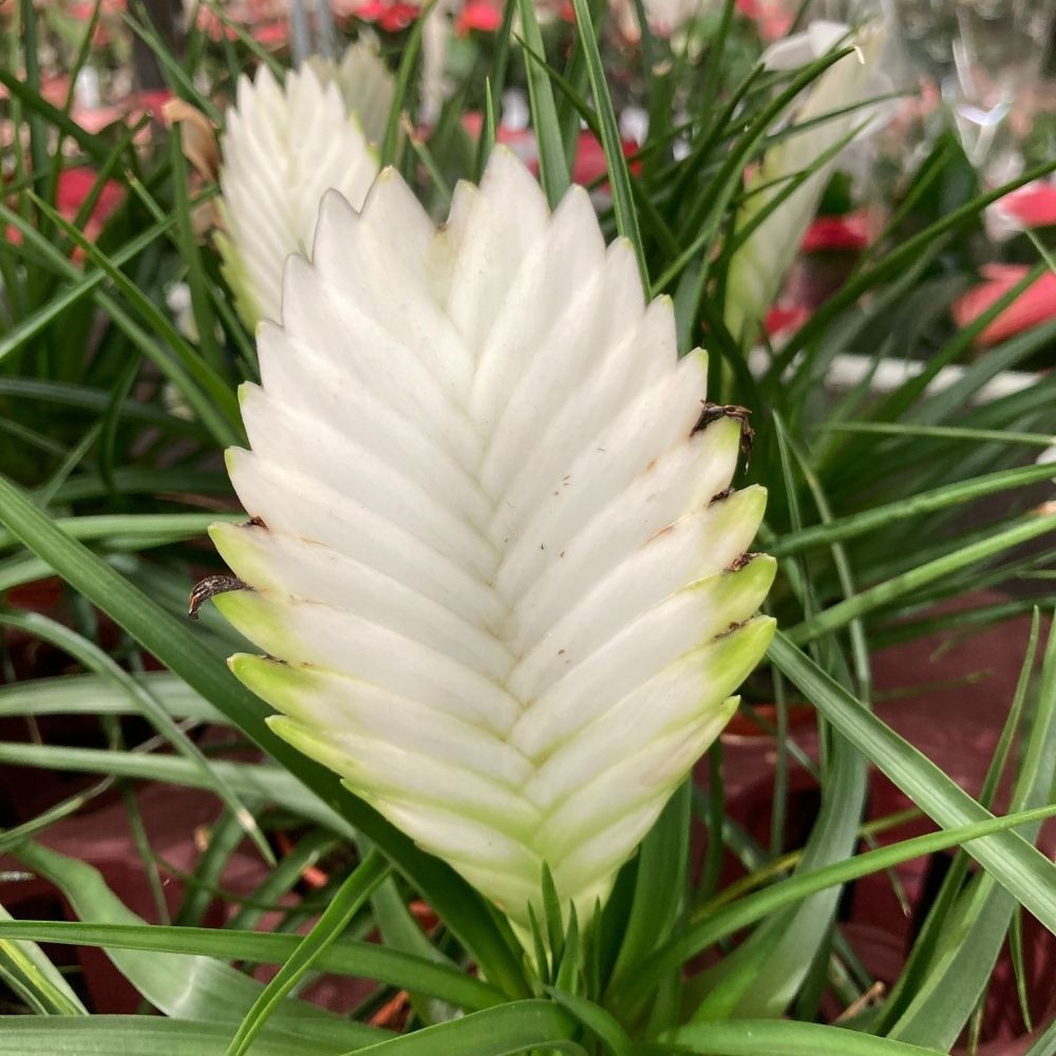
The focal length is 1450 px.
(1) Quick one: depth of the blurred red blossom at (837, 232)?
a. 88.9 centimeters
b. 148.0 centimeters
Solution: a.
